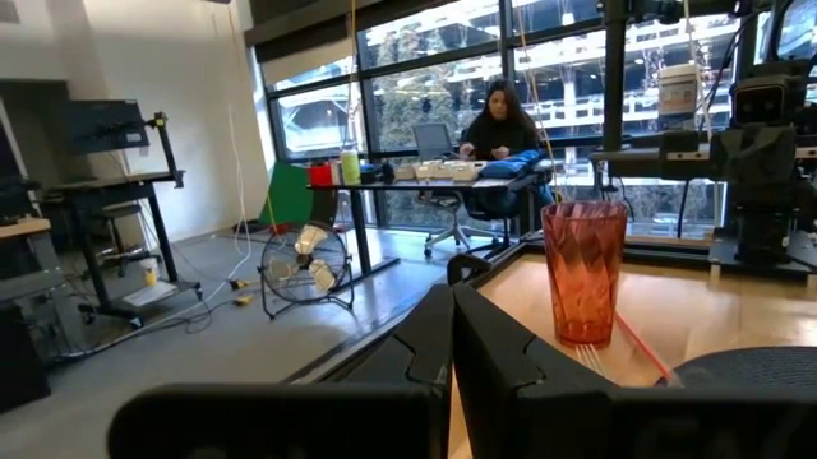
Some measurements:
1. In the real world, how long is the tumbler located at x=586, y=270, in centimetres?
16
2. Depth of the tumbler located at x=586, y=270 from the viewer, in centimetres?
44
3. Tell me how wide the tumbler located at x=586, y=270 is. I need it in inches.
3
